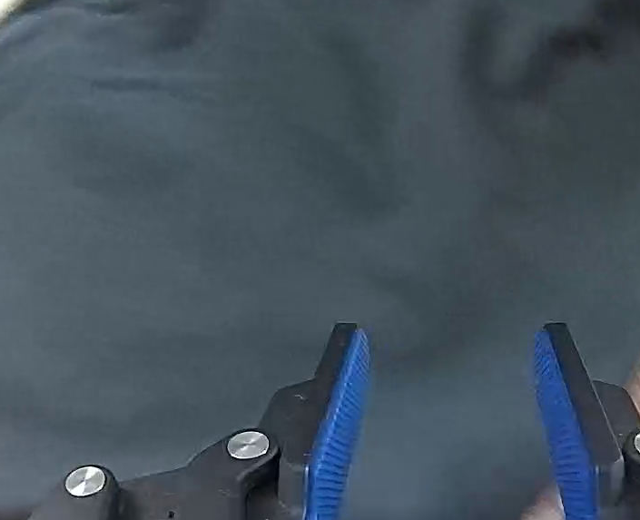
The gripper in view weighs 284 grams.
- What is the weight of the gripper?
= The gripper weighs 284 grams.
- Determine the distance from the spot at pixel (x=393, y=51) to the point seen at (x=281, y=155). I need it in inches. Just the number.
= 2.9
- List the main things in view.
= Gripper jaws with blue pads, dark fabric, part of a hand
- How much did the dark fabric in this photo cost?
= The photo doesn't show what the fabric cost, so I can't tell.
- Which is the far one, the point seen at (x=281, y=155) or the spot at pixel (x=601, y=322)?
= point seen at (x=281, y=155)
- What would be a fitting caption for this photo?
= An open gripper with ridged blue pads hovers in front of dark grey fabric.
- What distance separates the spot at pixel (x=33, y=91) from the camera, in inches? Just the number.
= 9.4
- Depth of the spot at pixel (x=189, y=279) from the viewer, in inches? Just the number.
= 8.2
